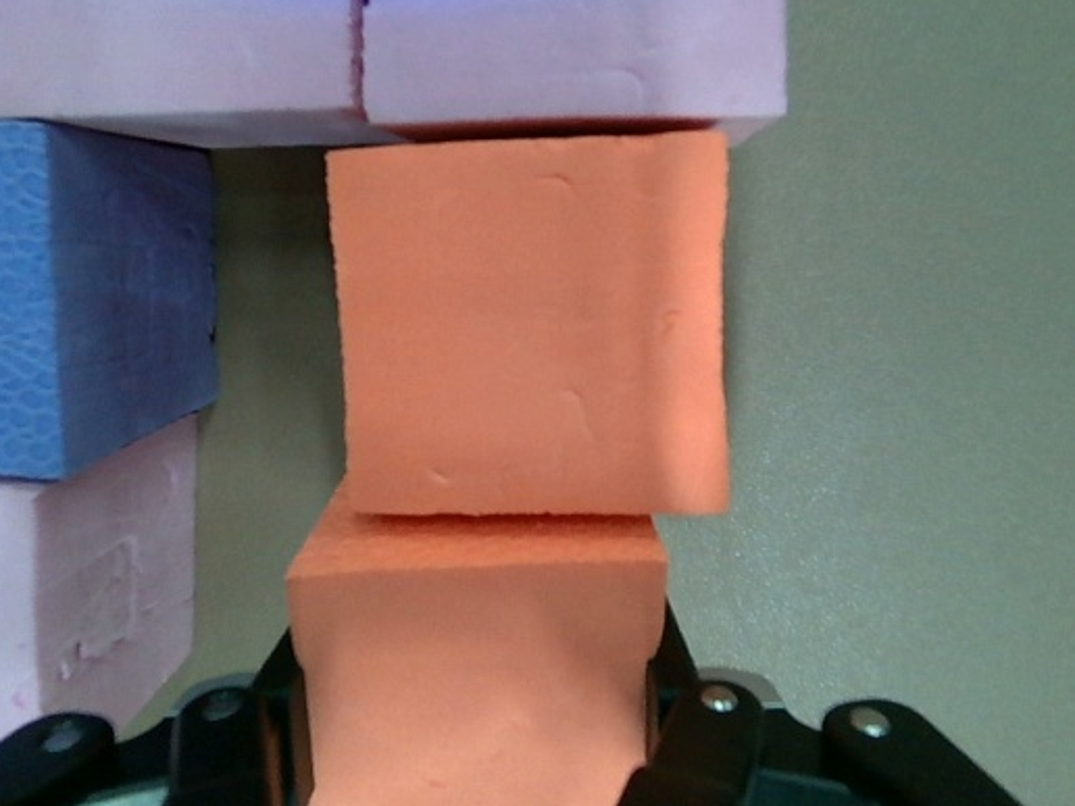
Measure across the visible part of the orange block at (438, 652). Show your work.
Real span: about 5.6 cm
Endpoints: (296, 652), (653, 652)
Apparent span = 653 - 296 = 357 px
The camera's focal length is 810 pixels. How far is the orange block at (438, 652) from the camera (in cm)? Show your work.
Depth = focal length * real span / apparent span = 810 * 5.6 / 357 = 12.7 cm
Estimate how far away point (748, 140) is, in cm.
17.5
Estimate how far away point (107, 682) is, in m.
0.162
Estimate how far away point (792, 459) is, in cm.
18.4
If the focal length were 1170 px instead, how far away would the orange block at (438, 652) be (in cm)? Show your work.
Depth = focal length * real span / apparent span = 1170 * 5.6 / 357 = 18.4 cm
